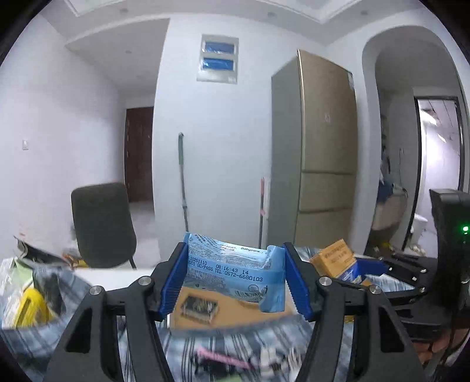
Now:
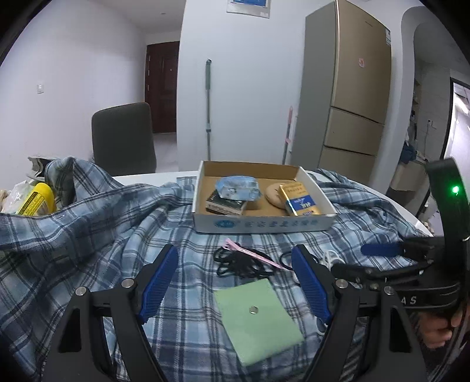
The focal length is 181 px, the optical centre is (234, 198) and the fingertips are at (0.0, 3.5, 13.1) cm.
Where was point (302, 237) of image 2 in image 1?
[272, 333]
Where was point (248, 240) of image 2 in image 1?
[220, 344]
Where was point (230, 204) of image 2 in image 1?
[201, 311]
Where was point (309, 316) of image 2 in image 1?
out of view
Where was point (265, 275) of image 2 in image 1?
[237, 373]
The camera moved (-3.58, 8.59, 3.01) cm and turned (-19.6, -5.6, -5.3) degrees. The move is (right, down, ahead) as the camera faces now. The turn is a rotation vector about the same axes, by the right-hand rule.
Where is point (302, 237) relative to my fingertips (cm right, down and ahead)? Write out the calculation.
Same point in image 1: (272, 333)
Lens distortion: significant, but it mostly cancels in the depth
Without the rotation = (272, 333) rotated by (19.6, 5.6, 5.3) degrees = (275, 258)
Shift in x = 275 - 302 = -27 px
Pixels from centre = 275 - 234 = 41 px
Depth = (focal length * move right - pixels from centre * move ahead) / shift = (181 * (-3.58) - 41 * 3.01) / (-27) = (-647.98 - 123.41) / (-27) = -771.39 / (-27) = 28.6 cm
Right of the camera: about 11.4 cm
Down from the camera: about 6.7 cm
Offset = (right, down, depth) - fingertips = (11.4, 6.7, 28.6) - (0.0, 3.5, 13.1) = (11.4, 3.2, 15.5) cm
Between the fingers? no
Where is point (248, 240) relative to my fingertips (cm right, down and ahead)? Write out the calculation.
Same point in image 1: (220, 344)
Lens distortion: too large to triangulate
Estimated depth: about 27.1 cm
Right of the camera: about 2.0 cm
Down from the camera: about 6.5 cm
Offset = (right, down, depth) - fingertips = (2.0, 6.5, 27.1) - (0.0, 3.5, 13.1) = (2.0, 3.0, 14.0) cm
Between the fingers? no
